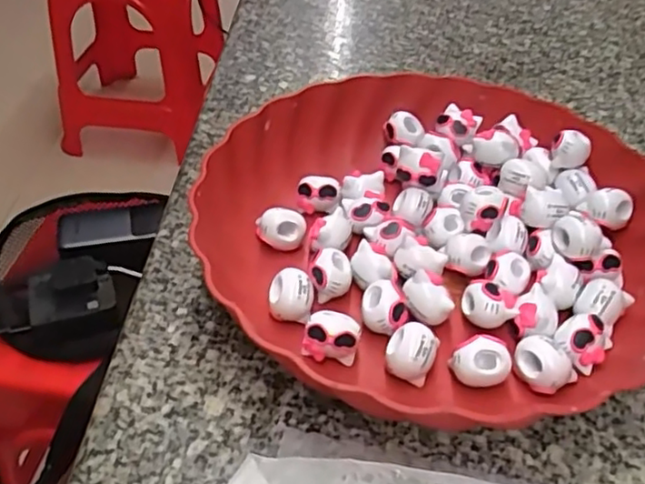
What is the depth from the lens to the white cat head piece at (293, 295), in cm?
31.5
